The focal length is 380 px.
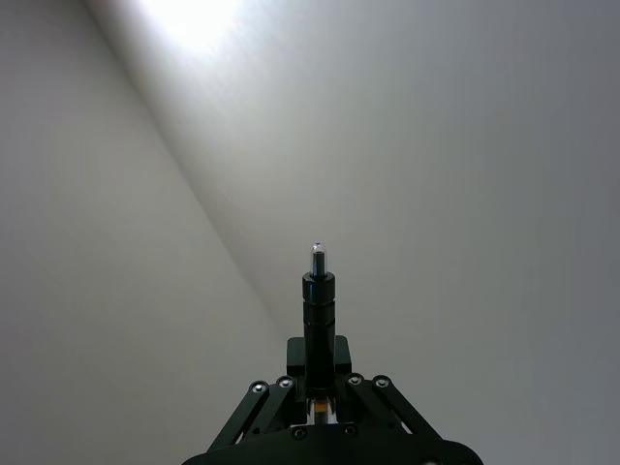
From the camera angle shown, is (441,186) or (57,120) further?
(57,120)

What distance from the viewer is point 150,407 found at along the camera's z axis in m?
0.65

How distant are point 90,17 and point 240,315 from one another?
0.68 meters

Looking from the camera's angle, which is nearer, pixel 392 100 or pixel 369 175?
pixel 392 100

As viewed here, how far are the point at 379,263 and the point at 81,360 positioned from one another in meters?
0.51

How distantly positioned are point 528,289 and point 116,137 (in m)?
0.75

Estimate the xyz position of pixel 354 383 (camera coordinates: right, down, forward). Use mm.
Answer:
(18, 57, 145)

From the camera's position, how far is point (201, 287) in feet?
2.48

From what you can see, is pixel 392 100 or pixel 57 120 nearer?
pixel 392 100

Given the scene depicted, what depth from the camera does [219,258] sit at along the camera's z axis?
784 millimetres

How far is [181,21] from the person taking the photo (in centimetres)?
62.4

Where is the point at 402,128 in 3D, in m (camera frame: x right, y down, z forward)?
(0.094, -0.104, 0.380)

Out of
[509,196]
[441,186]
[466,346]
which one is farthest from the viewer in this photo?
[466,346]

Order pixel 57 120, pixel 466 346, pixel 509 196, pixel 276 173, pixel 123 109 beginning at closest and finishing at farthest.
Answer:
pixel 509 196 → pixel 466 346 → pixel 276 173 → pixel 57 120 → pixel 123 109

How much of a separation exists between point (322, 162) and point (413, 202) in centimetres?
14.5

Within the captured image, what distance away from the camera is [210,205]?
80.9 centimetres

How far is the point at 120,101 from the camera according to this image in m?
0.77

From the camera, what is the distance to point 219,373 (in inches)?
28.41

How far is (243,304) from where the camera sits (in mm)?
780

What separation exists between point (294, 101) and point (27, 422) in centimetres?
60.3

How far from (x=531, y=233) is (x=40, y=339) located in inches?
27.41

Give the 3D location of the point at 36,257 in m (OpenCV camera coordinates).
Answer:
(-0.456, 0.041, 0.634)

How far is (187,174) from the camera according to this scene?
2.626 feet
